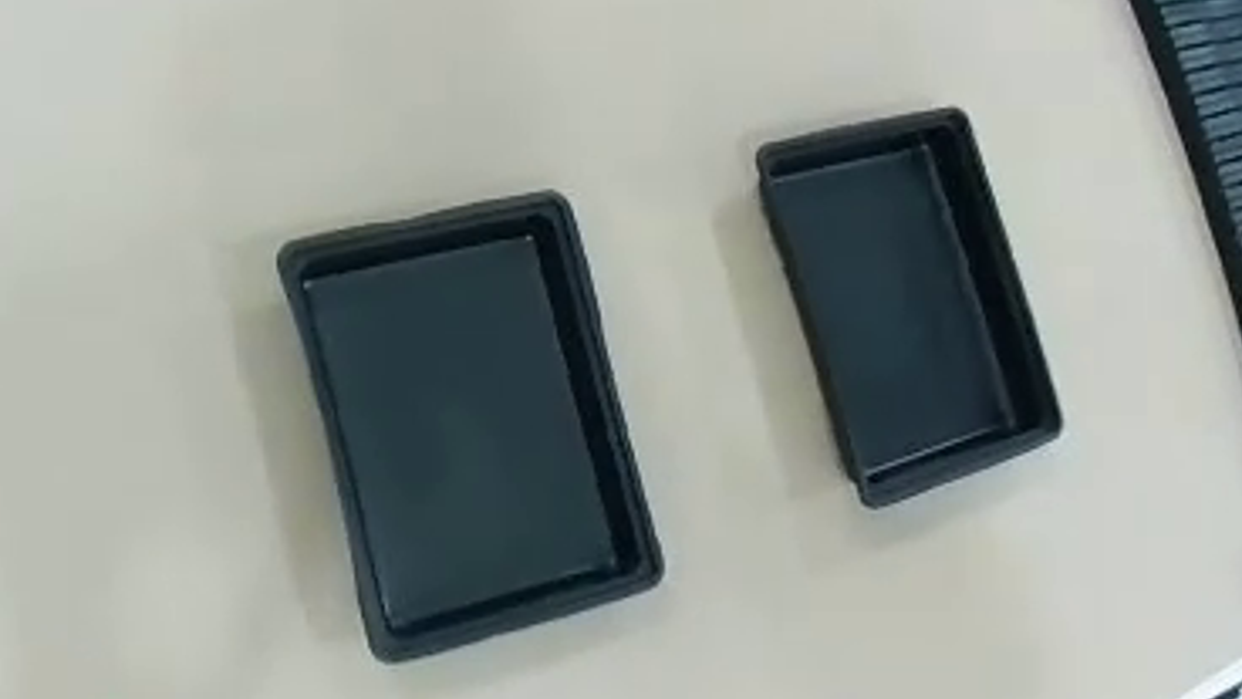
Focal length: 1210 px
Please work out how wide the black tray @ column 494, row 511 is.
~131mm
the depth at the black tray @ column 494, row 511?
~564mm
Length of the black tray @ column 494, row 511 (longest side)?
~188mm
